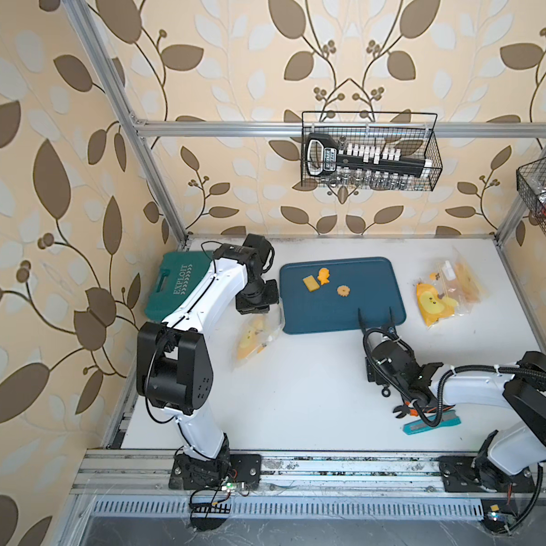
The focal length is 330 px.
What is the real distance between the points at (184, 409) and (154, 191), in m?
0.82
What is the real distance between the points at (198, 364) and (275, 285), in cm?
35.2
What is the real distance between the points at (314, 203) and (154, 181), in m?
0.51
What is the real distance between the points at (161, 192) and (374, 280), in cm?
75.1
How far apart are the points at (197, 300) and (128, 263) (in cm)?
55.3
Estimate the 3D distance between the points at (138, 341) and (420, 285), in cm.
81.3
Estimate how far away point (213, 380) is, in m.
0.54
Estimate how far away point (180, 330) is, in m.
0.49
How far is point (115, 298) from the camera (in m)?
0.89
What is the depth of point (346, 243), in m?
1.23
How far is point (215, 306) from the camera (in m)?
0.53
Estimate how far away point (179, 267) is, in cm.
107.7
